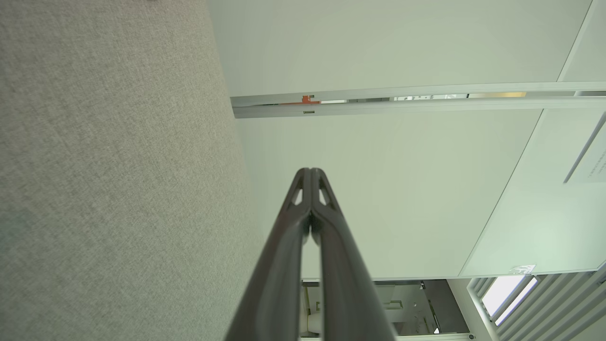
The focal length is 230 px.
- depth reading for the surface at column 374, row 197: 35.5 in
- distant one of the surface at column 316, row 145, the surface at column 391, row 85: the surface at column 316, row 145
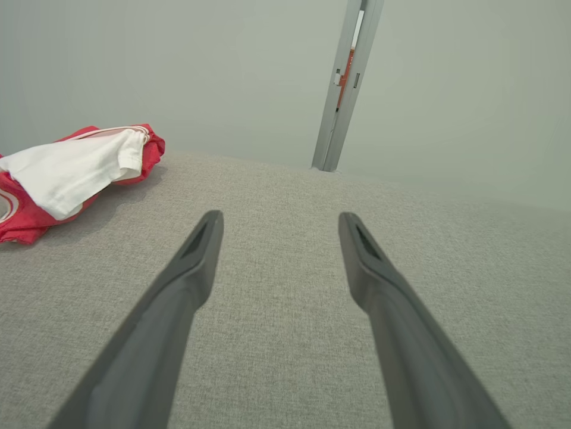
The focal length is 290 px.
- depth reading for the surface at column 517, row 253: 14.0 in
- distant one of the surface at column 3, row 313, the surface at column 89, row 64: the surface at column 89, row 64
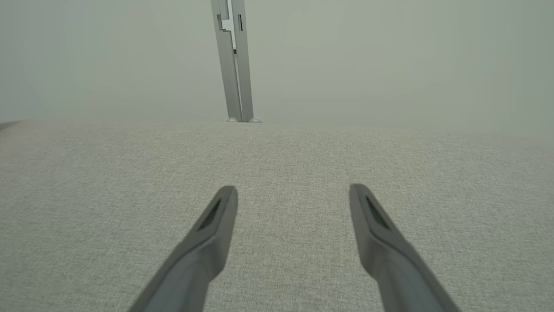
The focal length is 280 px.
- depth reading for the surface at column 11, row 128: 19.0 in
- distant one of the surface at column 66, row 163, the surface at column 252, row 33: the surface at column 252, row 33
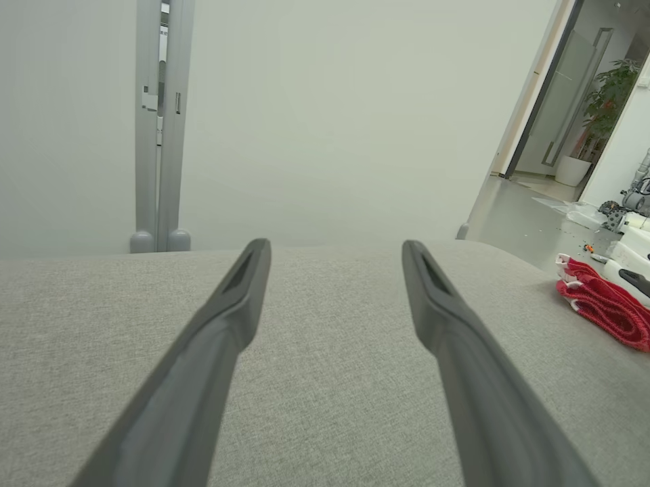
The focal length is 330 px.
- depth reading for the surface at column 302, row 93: 25.8 in
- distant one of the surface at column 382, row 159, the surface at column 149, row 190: the surface at column 382, row 159
